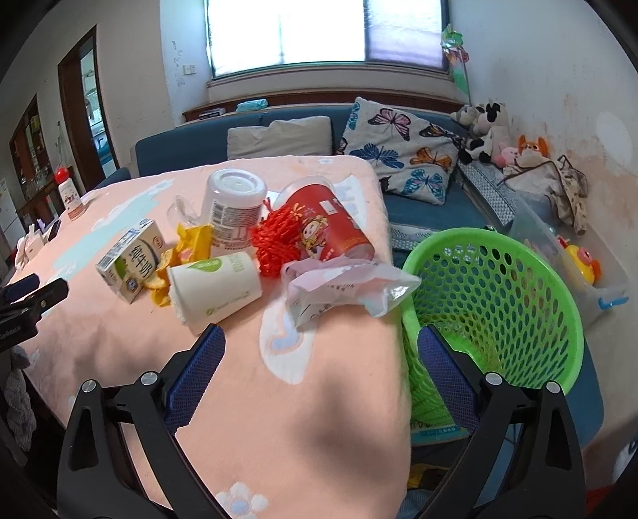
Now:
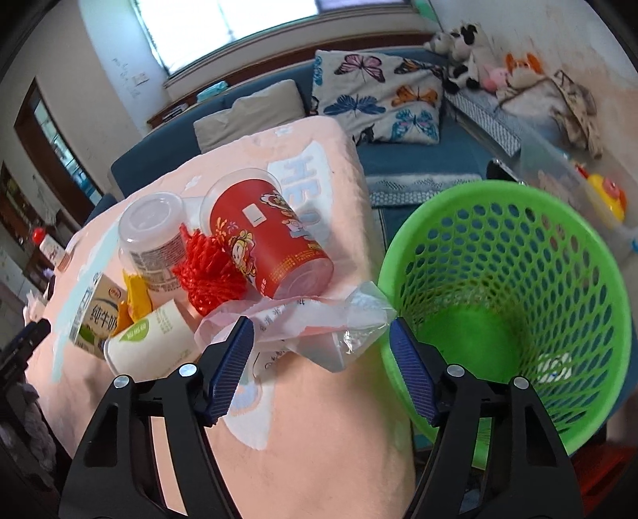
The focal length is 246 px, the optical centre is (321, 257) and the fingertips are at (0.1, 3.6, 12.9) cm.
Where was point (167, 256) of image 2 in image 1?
[245, 218]
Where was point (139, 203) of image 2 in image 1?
[226, 171]
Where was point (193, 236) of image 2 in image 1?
[277, 209]
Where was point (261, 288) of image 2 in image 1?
[326, 255]
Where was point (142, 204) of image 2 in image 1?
[229, 173]
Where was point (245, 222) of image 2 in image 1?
[322, 210]
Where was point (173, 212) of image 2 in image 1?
[260, 187]
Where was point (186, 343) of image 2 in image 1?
[250, 284]
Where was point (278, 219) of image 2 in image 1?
[344, 215]
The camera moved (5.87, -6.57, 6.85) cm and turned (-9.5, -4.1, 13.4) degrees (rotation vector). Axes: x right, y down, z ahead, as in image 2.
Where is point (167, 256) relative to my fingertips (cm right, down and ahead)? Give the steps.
Match in image 1: (245, 218)
Lens distortion: too large to triangulate
Estimated depth ≈ 18.8 cm
Right of the camera ≈ -13.7 cm
Down from the camera ≈ -0.1 cm
Offset = (right, down, depth) - fingertips = (-13.7, -0.1, 18.8) - (0.1, 3.6, 12.9) = (-13.8, -3.7, 5.9) cm
Between the fingers? no
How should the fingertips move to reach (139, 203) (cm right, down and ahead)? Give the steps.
Match in image 1: (226, 171)
Lens distortion: too large to triangulate
Estimated depth ≈ 18.8 cm
Right of the camera ≈ -17.8 cm
Down from the camera ≈ -5.2 cm
Offset = (right, down, depth) - fingertips = (-17.8, -5.2, 18.8) - (0.1, 3.6, 12.9) = (-17.9, -8.8, 5.9) cm
Between the fingers? no
